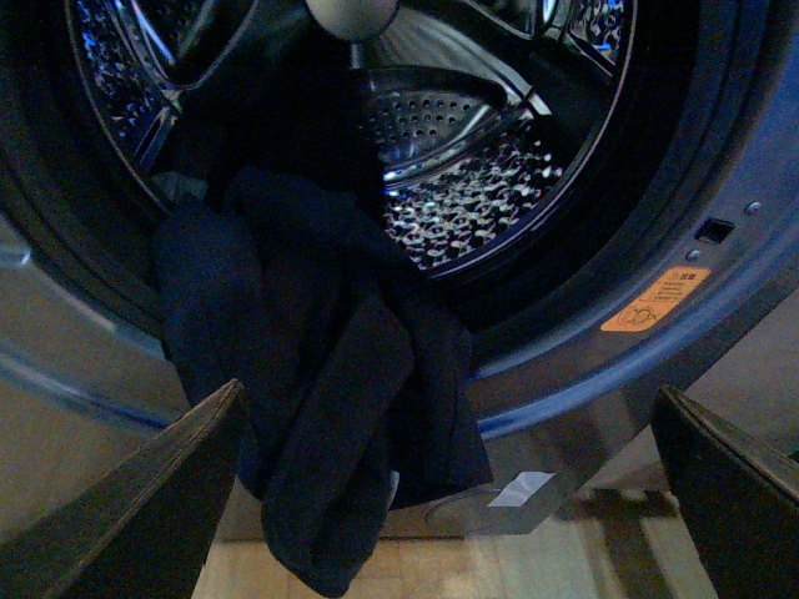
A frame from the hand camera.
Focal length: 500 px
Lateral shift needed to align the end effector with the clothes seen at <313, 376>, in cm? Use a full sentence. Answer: The off-center distance of the clothes seen at <313, 376> from the gripper centerline is 5.8 centimeters left.
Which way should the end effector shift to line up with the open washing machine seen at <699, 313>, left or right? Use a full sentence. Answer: With respect to the fingers, the open washing machine seen at <699, 313> is located on the right.
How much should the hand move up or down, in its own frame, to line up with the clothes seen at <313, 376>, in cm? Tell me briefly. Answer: Move the gripper 10.9 centimeters down.
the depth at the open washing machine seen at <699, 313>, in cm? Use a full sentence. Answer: The distance from the camera to the open washing machine seen at <699, 313> is 32.4 centimeters.
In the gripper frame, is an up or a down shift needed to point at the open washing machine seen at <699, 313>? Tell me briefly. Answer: Move the gripper down.
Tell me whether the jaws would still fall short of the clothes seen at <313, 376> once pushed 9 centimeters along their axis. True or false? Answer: True.
